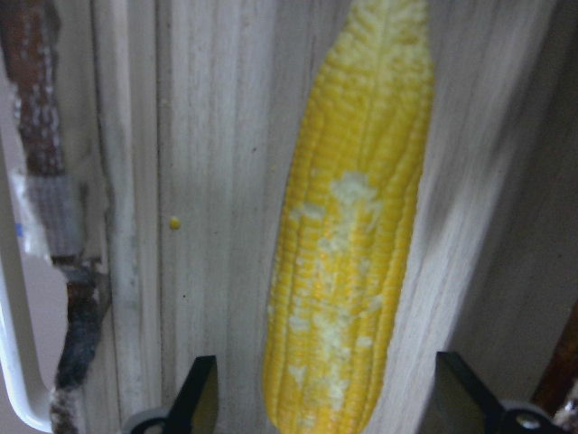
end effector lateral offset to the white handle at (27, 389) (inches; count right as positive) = -4.7
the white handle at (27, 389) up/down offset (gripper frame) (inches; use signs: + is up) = -0.5
